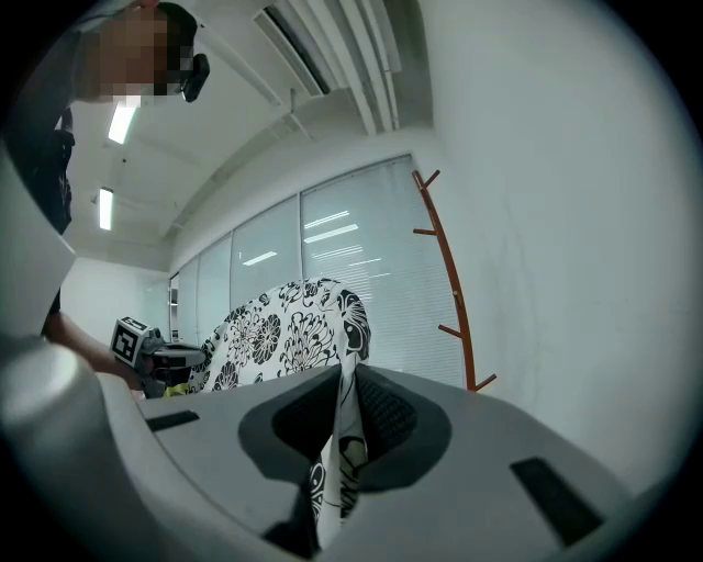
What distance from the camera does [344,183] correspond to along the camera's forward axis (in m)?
1.507

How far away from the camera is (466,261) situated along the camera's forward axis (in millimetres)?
966

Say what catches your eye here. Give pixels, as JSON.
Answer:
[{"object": "cushion", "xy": [280, 330]}]

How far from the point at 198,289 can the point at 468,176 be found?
3433 millimetres

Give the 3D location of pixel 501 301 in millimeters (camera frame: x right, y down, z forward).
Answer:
(912, 126, 804)

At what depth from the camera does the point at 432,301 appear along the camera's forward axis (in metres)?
1.008

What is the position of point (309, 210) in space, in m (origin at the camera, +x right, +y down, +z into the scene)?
(-0.437, -0.728, 1.606)

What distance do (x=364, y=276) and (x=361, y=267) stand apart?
0.238 feet

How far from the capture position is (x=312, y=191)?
165.7cm

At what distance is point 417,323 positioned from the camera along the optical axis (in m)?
1.021

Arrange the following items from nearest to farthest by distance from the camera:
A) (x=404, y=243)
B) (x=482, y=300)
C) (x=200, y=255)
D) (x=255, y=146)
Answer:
1. (x=482, y=300)
2. (x=404, y=243)
3. (x=255, y=146)
4. (x=200, y=255)

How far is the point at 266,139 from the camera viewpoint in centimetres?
172.5

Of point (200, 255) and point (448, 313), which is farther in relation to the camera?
point (200, 255)

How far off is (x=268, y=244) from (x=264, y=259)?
17.8 centimetres

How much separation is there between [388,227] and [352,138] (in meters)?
1.307

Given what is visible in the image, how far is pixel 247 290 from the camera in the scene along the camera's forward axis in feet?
5.439

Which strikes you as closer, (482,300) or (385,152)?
(482,300)

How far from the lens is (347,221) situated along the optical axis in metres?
1.390
